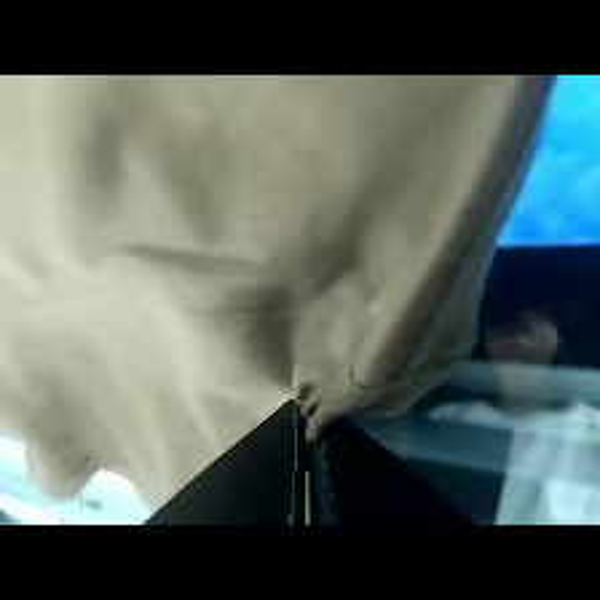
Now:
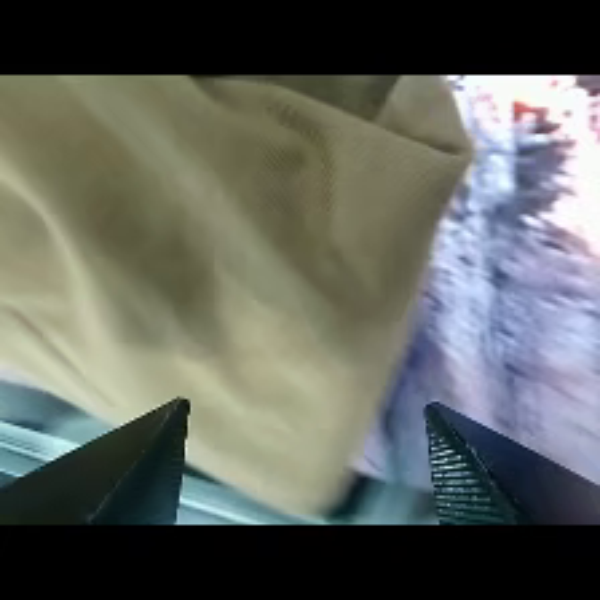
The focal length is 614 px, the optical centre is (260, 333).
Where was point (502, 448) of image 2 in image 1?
on the gripper
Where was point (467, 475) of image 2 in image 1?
on the gripper
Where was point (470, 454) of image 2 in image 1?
on the gripper
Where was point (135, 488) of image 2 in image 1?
on the gripper
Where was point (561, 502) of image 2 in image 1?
on the gripper
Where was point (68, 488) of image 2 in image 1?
on the gripper
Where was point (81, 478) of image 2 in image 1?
on the gripper
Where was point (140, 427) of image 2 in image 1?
on the gripper
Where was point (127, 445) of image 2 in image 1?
on the gripper
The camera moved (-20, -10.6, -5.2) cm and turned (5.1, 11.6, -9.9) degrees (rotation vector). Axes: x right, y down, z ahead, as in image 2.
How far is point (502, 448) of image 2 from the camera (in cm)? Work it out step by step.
Match in image 1: it moves with the camera, so can't triangulate
Depth by eye ≈ 13.9 cm
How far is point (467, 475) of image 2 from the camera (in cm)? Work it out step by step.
Match in image 1: it moves with the camera, so can't triangulate
Depth by eye ≈ 15.1 cm
